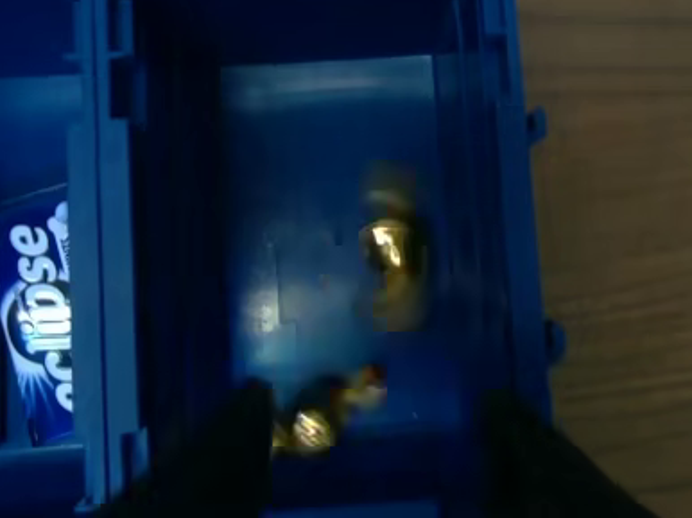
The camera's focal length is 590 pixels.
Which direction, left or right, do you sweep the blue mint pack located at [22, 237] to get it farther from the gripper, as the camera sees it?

Left.

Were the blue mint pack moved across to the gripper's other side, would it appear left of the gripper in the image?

No.

